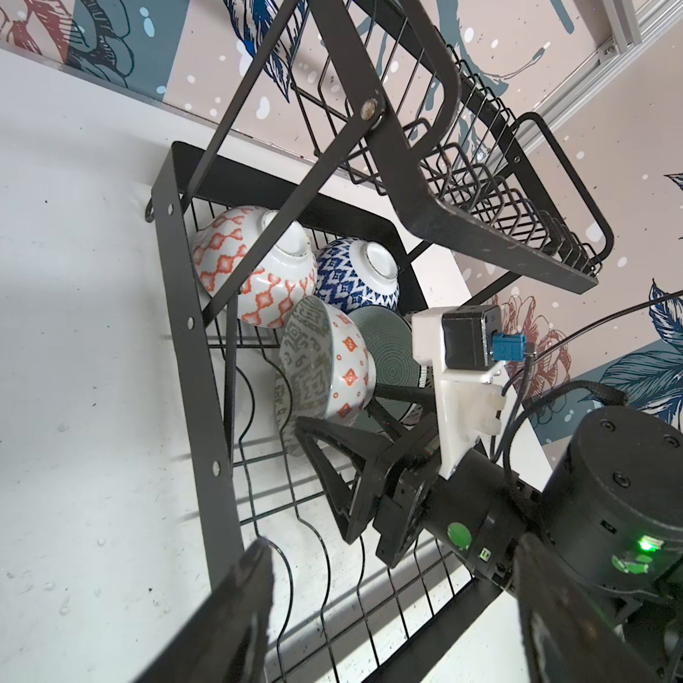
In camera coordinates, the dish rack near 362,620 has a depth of twelve inches.
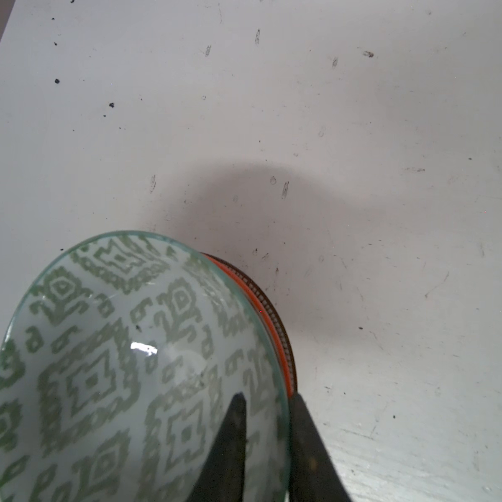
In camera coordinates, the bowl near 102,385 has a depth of five inches.
